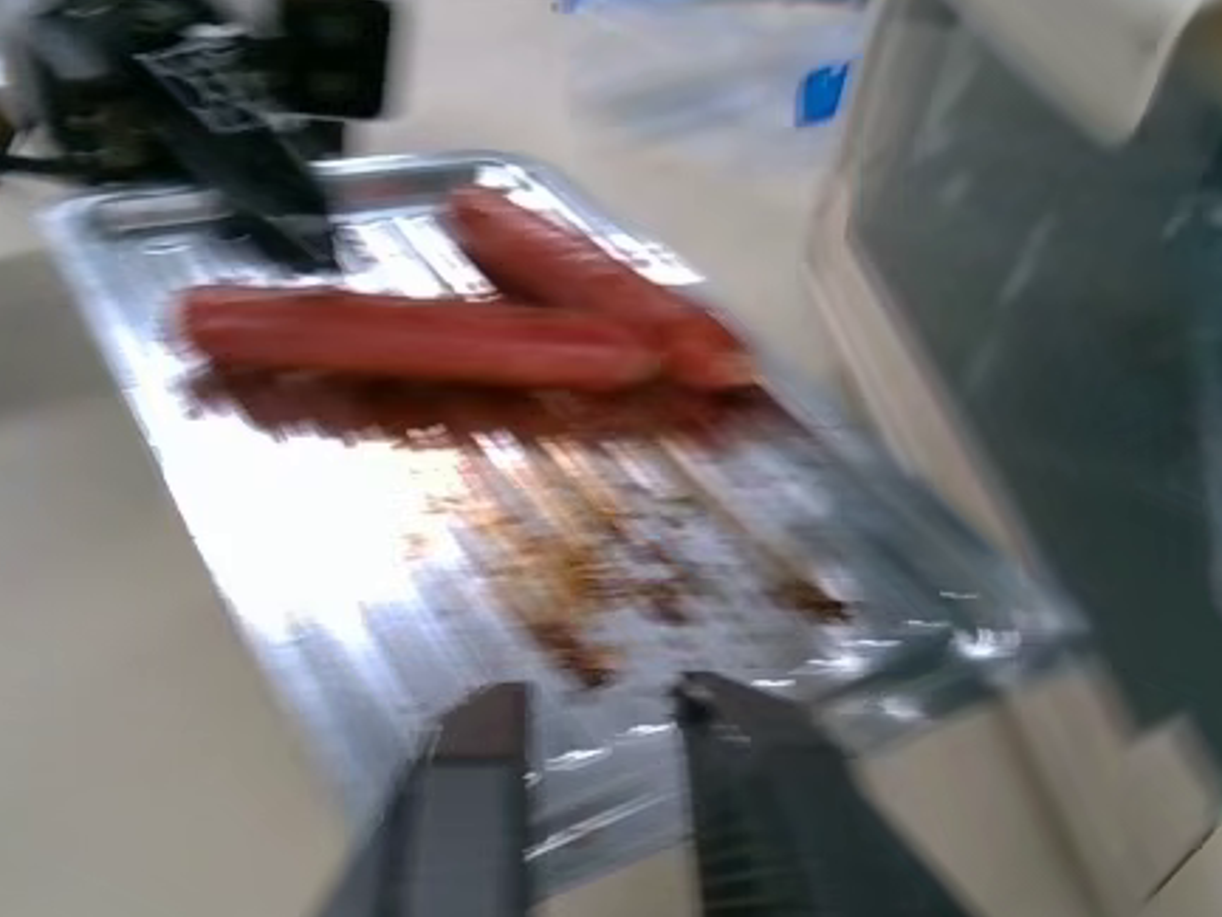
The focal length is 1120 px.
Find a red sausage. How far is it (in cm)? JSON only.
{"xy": [246, 328], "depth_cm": 21.7}
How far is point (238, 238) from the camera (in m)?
0.26
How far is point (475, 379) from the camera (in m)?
0.23
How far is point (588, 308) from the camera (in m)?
0.24
